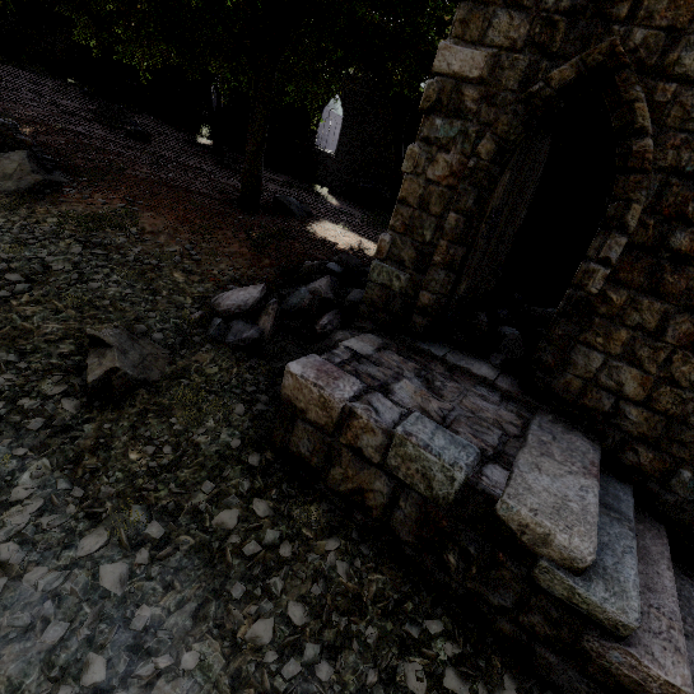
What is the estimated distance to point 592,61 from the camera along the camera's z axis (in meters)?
4.35

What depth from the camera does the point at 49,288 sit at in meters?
6.67

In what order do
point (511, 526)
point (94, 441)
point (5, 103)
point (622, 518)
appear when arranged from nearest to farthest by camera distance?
point (511, 526)
point (622, 518)
point (94, 441)
point (5, 103)

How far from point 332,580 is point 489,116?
569cm

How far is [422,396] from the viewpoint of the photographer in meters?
4.95

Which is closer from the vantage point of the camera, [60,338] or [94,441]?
[94,441]

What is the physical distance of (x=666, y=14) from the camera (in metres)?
3.96

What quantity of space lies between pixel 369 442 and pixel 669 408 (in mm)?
3646

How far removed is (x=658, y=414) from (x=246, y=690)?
5.19m

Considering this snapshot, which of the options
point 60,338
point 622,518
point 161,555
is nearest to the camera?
point 161,555

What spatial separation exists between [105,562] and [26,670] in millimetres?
828

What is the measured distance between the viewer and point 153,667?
3.35 m

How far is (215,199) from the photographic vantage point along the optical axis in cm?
1102

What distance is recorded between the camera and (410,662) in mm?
3727

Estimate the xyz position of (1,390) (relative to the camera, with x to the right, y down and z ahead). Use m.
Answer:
(-4.10, 0.51, 5.06)

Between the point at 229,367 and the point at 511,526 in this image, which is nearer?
the point at 511,526

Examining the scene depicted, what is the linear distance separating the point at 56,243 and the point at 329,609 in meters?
7.70

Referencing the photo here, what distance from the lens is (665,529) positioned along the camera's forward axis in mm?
4896

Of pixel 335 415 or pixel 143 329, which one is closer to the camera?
pixel 335 415

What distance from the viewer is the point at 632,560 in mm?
3777

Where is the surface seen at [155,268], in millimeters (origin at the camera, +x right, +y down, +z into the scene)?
(-3543, -1484, 7740)

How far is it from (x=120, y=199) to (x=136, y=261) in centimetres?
277

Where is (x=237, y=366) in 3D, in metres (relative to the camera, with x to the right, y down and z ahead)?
(-1.64, 0.28, 6.24)
